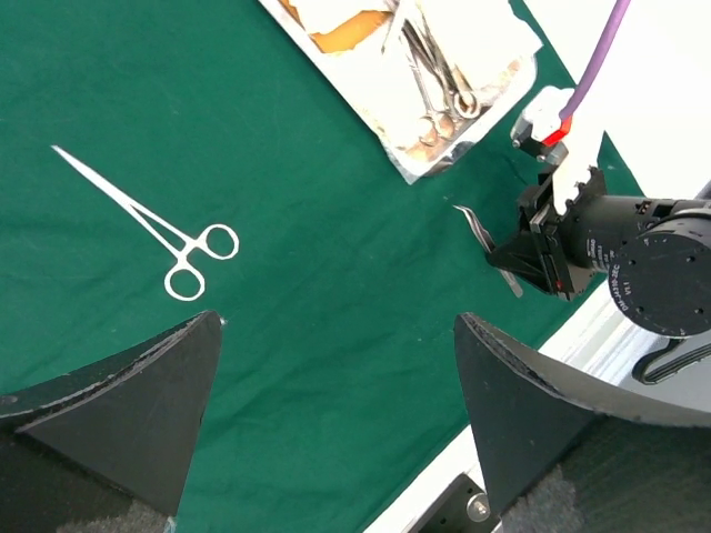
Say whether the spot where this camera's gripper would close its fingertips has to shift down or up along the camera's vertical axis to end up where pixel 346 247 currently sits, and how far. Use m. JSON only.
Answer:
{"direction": "up", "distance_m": 0.039}

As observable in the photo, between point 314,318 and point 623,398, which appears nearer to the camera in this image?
point 623,398

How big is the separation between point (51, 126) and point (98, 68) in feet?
0.19

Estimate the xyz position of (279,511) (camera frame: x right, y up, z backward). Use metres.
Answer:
(-0.067, -0.216, -0.390)

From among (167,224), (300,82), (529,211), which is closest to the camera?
(529,211)

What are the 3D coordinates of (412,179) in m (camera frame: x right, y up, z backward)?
(0.054, 0.084, -0.397)

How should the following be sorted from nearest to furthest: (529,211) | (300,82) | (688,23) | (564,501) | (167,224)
(564,501)
(529,211)
(167,224)
(300,82)
(688,23)

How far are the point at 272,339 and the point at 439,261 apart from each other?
0.17 metres

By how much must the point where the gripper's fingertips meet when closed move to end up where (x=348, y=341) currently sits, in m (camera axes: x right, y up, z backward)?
(0.000, -0.047, -0.252)

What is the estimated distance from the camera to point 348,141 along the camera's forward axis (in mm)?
393

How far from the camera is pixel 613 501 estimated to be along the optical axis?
6.2 cm

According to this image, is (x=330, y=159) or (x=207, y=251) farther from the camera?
(x=330, y=159)

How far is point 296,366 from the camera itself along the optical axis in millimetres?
389

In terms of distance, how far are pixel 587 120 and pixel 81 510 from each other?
1.046 ft

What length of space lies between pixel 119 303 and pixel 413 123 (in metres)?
0.29

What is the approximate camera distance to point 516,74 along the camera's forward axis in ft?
1.35

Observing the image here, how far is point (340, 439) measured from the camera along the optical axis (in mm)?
403

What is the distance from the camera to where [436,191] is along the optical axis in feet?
1.37

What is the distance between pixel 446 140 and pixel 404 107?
0.05 metres

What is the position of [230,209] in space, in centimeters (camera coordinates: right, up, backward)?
(-10.4, 5.3, -37.0)

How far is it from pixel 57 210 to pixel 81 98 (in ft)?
0.29

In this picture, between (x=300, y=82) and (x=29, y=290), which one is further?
(x=300, y=82)

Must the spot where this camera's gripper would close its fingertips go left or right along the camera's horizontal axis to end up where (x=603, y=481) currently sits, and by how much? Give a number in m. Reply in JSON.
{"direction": "right", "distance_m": 0.041}

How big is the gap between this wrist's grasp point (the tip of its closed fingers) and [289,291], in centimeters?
24.1

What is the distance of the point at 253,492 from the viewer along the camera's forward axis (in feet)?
1.26

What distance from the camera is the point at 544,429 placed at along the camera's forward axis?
0.265 ft

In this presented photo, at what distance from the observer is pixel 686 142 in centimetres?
50.1
